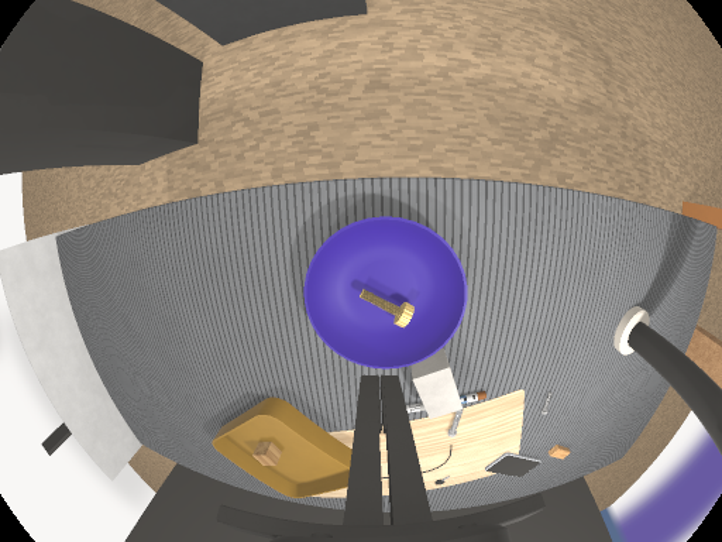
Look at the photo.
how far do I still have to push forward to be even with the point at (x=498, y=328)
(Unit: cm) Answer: about 17.5 cm
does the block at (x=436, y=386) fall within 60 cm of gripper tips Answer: yes
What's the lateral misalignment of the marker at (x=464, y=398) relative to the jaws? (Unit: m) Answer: 0.148 m right
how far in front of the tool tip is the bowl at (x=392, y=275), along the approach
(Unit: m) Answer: about 0.197 m
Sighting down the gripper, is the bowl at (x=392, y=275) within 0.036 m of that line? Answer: no
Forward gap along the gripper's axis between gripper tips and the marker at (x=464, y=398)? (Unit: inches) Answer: about 5.8 in
